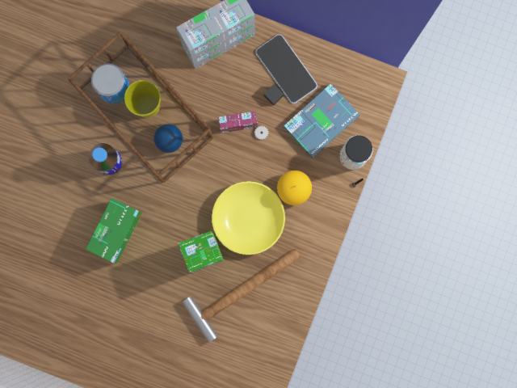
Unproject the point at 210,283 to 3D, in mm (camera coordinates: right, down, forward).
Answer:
(-111, 206, 2382)

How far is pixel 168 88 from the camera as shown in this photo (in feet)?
7.748

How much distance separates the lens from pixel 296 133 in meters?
2.384

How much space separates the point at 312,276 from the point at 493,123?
100.8 cm

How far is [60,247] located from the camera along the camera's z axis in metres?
2.389

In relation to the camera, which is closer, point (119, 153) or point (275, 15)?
point (119, 153)

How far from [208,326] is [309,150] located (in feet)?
1.520

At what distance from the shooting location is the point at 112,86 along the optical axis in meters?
2.307

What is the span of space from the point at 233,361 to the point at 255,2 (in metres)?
1.112

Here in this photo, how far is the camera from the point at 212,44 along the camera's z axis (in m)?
2.289

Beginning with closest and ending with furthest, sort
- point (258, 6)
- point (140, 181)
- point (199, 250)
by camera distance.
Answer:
point (199, 250) → point (140, 181) → point (258, 6)

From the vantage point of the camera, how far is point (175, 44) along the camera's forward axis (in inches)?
95.54

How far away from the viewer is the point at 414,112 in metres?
3.104

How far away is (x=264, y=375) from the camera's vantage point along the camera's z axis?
7.759 ft

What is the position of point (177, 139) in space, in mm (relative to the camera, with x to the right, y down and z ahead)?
(-185, -124, 2351)

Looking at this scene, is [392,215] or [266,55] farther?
[392,215]

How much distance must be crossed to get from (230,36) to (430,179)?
1016mm
